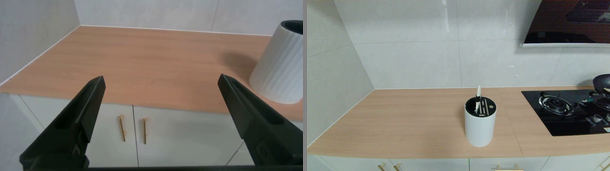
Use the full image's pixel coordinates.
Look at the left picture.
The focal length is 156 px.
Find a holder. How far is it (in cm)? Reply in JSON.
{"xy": [279, 61], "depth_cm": 41.9}
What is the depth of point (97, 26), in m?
0.918
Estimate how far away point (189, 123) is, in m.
0.519
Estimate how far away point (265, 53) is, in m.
0.446
